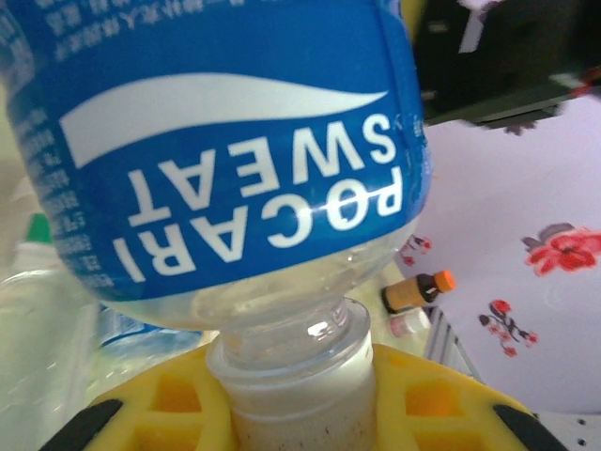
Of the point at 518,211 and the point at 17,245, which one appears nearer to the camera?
the point at 17,245

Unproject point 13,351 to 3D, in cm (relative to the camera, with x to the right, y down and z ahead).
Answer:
(-16.2, 7.1, 20.6)

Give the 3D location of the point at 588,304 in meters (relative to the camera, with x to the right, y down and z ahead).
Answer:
(0.459, 0.127, 0.583)

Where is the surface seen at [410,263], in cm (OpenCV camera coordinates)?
(21.0, 7.3, 70.1)

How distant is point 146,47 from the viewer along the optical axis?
0.170 ft

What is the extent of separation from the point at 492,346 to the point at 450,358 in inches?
3.85

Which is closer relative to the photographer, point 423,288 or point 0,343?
point 0,343

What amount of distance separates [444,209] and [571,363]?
0.337 meters

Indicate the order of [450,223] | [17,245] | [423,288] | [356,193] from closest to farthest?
[356,193], [17,245], [423,288], [450,223]

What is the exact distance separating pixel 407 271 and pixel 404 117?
67.8cm

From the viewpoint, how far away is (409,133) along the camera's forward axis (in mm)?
68

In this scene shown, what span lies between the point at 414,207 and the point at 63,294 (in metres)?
0.245

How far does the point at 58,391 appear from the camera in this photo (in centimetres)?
21.4

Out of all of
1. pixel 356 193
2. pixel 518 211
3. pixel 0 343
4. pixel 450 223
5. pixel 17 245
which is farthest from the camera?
pixel 450 223

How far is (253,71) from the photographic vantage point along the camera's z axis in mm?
53

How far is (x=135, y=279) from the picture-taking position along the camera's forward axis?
0.199 feet

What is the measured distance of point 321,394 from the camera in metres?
0.066

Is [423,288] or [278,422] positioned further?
[423,288]

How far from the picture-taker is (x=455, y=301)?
0.685 m

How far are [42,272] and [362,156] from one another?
248 mm

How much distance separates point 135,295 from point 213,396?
0.025m

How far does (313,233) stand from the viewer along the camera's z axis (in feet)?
0.192

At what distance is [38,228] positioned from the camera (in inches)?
7.79
